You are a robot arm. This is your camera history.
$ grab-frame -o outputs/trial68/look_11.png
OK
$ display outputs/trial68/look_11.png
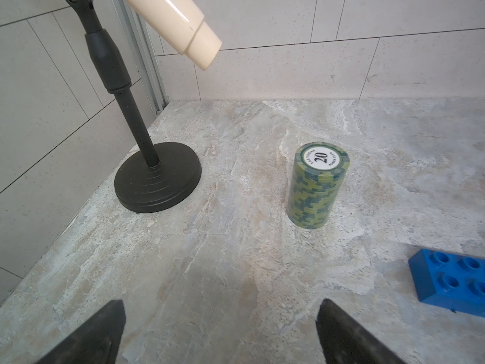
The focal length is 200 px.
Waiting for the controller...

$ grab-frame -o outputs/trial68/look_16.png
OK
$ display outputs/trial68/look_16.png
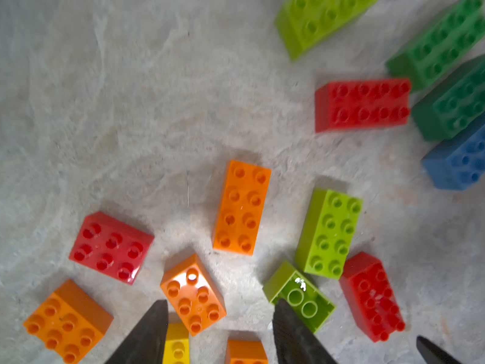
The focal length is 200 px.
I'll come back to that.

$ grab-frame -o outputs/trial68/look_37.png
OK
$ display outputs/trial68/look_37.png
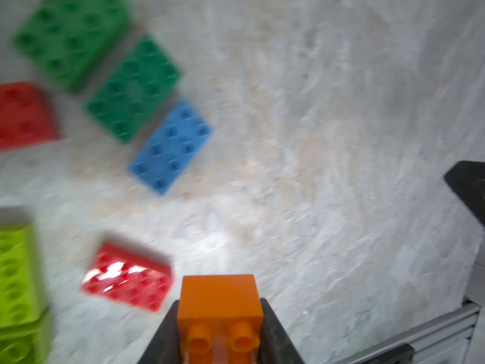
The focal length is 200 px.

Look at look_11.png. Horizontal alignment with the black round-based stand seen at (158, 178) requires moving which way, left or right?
left
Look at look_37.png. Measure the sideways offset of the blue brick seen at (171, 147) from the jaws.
1.4 inches to the left
